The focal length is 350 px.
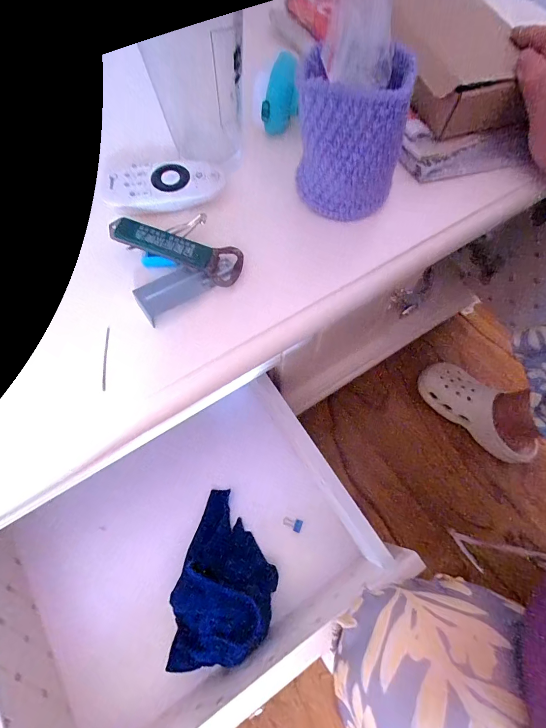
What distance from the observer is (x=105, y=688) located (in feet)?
1.386

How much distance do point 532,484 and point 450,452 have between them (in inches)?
5.85

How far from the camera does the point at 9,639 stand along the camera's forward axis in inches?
15.13

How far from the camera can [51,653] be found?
424mm

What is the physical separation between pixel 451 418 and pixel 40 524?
0.705 meters

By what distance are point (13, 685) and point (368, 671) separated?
1.246 feet

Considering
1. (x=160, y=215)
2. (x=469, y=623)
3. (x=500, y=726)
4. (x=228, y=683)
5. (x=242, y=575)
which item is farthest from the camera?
(x=242, y=575)

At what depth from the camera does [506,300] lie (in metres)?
0.602

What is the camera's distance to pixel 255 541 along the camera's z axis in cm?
47.1

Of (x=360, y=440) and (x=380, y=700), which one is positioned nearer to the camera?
(x=380, y=700)

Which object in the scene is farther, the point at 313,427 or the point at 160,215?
the point at 313,427

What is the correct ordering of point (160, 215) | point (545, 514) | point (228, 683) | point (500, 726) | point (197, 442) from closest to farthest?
point (500, 726)
point (160, 215)
point (228, 683)
point (197, 442)
point (545, 514)

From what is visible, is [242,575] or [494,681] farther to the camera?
[242,575]

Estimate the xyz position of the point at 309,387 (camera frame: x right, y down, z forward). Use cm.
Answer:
(5.9, 3.8, 57.2)

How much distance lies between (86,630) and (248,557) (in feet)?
0.737

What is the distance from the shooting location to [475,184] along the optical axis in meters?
0.346

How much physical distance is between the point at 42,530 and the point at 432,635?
47.2 centimetres

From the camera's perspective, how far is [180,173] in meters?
0.309

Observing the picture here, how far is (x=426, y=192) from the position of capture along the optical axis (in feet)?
1.117

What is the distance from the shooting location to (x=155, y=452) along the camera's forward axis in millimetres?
497

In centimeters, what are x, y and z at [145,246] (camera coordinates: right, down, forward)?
(-10.1, -9.3, 27.7)

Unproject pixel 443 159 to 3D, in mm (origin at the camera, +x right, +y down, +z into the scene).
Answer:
(164, -198, 338)

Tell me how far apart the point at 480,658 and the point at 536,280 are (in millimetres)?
539
